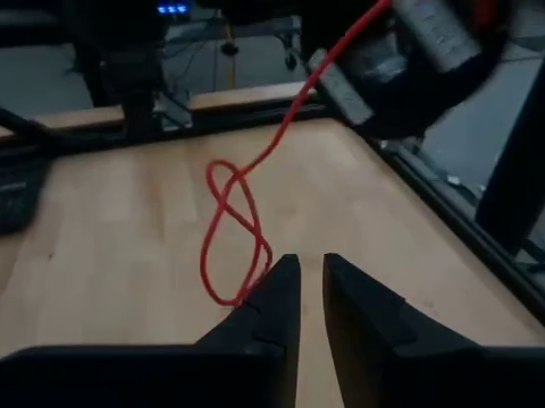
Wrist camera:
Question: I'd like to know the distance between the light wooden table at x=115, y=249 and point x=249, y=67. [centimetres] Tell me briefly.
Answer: It comes to 282.6 centimetres.

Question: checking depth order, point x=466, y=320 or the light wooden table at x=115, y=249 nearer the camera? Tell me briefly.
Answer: Point x=466, y=320 is in front.

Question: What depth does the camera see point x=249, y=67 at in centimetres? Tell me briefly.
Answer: About 301.2 centimetres.

